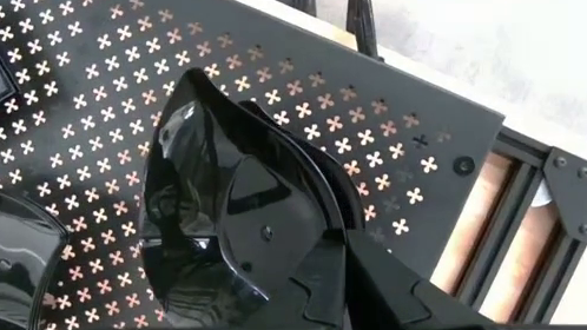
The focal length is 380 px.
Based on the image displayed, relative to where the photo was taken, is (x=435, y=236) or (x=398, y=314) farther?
(x=435, y=236)

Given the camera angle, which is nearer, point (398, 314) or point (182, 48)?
point (398, 314)

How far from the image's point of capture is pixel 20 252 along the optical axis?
0.624 feet

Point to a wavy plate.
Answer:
(210,202)

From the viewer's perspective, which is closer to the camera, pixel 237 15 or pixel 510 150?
pixel 237 15

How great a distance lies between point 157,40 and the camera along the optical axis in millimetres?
190

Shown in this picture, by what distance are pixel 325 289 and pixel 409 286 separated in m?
0.015

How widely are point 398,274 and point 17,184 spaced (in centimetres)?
20.1

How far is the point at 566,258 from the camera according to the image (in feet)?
0.968

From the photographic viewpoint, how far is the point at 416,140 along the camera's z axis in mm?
177

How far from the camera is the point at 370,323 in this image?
0.074 meters

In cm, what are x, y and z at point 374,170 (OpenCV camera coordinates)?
(3.8, 0.3, 17.8)

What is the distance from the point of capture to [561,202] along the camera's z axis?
28.9 centimetres

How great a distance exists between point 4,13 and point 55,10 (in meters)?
0.027

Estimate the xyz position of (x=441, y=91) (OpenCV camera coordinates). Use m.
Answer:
(0.068, -0.034, 0.174)

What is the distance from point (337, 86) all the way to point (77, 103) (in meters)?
0.128

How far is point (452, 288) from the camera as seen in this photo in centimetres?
31.5

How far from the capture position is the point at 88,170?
0.193m
